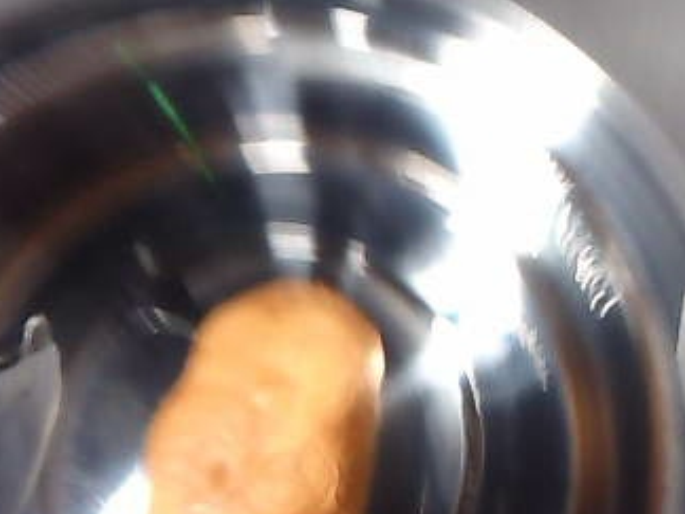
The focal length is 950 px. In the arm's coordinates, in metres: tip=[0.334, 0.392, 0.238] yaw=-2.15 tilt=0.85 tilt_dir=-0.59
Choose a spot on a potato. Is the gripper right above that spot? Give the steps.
Potato: pixel (265, 462)
Going straight down, the gripper lands at: (361, 489)
Gap right in the image: about -0.023 m
Gap up in the image: about 0.004 m
Image right, in the arm's axes = (cos(yaw), sin(yaw)) = (cos(-2.15), sin(-2.15)) = (-0.547, -0.837)
Image up, in the arm's axes = (-sin(yaw), cos(yaw)) = (0.837, -0.547)
Move = gap right * image right + gap up * image up = -0.023 * (-0.547, -0.837) + 0.004 * (0.837, -0.547) = (0.016, 0.017) m
Target = tip + move = (0.334, 0.392) + (0.016, 0.017) = (0.350, 0.409) m
Distance to move = sqrt(0.016^2 + 0.017^2) = 0.023 m
Lined up (within 0.02 m)? 0.023 >= 0.02, so no
